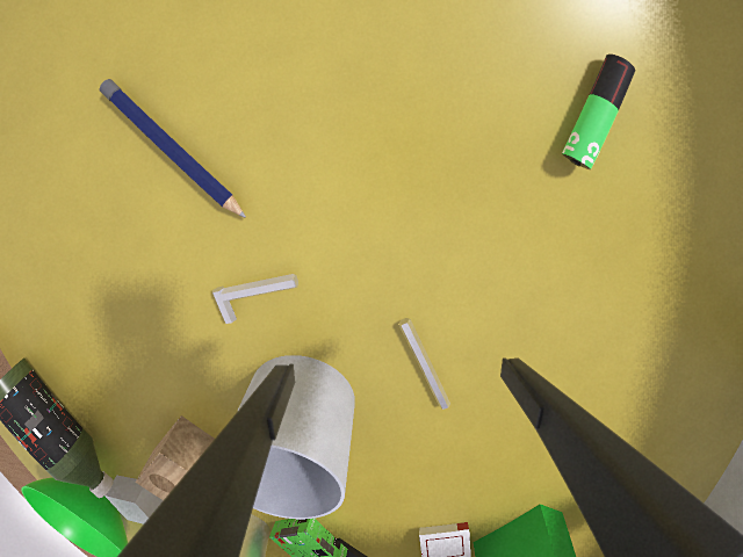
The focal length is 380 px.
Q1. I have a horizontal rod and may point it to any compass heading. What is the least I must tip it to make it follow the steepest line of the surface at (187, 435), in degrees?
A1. 90

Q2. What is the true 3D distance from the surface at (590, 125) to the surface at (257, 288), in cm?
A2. 20.7

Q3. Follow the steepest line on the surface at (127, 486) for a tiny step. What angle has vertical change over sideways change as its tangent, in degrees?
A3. 90

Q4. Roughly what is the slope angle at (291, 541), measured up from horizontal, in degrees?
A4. 9

